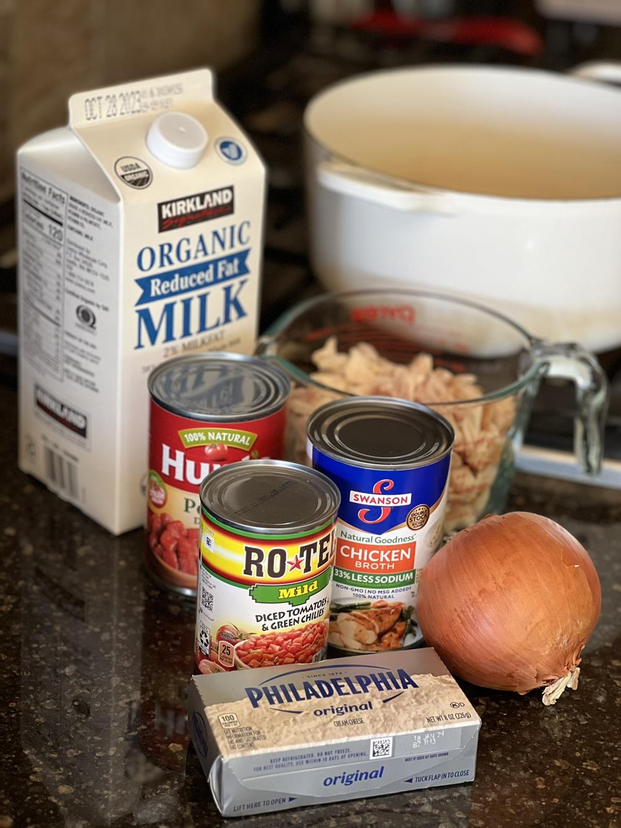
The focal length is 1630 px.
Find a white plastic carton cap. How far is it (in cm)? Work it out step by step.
Position in the image: (176, 140)
Edges: (151, 125), (202, 154)
Size in the image = sqrt((202 - 151)^2 + (154 - 125)^2) = 59 px
Actual size: about 3.1 cm
Depth = focal length * actual size / size in the image = 1630 * 3.1 / 59 = 85.6 cm
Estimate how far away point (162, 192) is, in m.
0.845
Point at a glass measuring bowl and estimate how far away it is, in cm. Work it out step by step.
Position in the image: (457, 354)
Edges: (273, 325), (601, 432)
Size in the image = sqrt((601 - 273)^2 + (432 - 325)^2) = 345 px
Actual size: about 20.1 cm
Depth = focal length * actual size / size in the image = 1630 * 20.1 / 345 = 95.0 cm
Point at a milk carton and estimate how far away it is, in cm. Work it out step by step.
Position in the image: (126, 275)
Edges: (74, 500), (176, 76)
Size in the image = sqrt((176 - 74)^2 + (500 - 76)^2) = 436 px
Actual size: about 23.5 cm
Depth = focal length * actual size / size in the image = 1630 * 23.5 / 436 = 87.9 cm
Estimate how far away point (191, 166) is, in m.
0.861
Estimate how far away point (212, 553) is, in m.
0.761
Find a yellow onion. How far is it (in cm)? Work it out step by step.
Position in the image: (512, 604)
Edges: (457, 535), (575, 689)
Size in the image = sqrt((575 - 457)^2 + (689 - 535)^2) = 194 px
Actual size: about 9.3 cm
Depth = focal length * actual size / size in the image = 1630 * 9.3 / 194 = 78.1 cm
